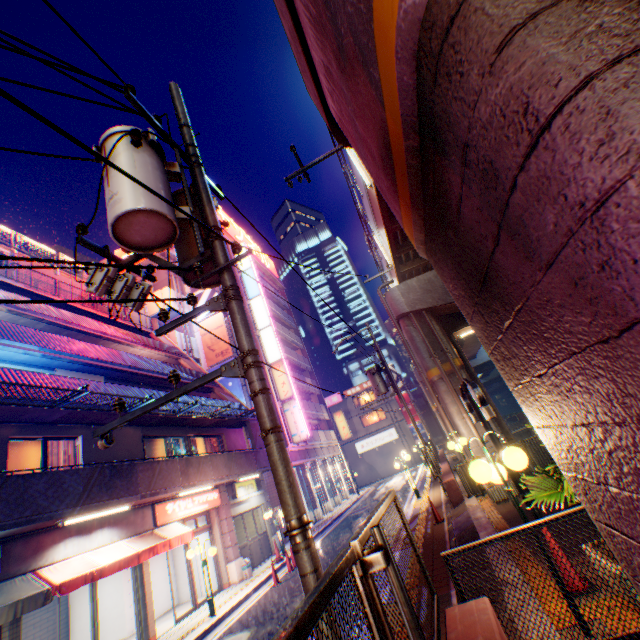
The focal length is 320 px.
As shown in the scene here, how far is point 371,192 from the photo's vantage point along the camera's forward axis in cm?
1022

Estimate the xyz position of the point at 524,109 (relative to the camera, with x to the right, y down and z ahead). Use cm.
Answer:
(86, -89, 135)

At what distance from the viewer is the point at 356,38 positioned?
2492 millimetres

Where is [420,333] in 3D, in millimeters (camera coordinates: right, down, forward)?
(4578, 615, 14578)

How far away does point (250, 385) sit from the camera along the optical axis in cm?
354

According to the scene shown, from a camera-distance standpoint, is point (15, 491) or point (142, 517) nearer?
point (15, 491)

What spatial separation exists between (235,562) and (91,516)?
776 centimetres

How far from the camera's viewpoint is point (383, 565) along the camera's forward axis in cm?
196

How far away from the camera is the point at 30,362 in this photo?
1260 centimetres

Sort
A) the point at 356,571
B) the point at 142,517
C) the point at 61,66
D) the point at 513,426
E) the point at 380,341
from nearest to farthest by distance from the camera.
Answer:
the point at 356,571, the point at 61,66, the point at 142,517, the point at 513,426, the point at 380,341

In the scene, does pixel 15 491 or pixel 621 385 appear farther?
pixel 15 491

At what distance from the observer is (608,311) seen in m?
1.34

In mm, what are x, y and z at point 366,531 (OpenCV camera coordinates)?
(351, 1598, 2418)

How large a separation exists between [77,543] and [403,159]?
518 inches

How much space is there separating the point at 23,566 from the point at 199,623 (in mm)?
5712

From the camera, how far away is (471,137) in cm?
172

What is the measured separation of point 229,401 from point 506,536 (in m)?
18.7

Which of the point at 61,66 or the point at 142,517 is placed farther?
the point at 142,517

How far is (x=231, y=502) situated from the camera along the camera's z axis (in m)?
16.0

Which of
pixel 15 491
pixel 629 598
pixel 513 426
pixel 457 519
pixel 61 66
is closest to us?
pixel 629 598

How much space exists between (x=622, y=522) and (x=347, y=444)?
47412mm

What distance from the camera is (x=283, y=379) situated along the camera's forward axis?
27.2 m

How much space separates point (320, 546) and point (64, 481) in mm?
12253
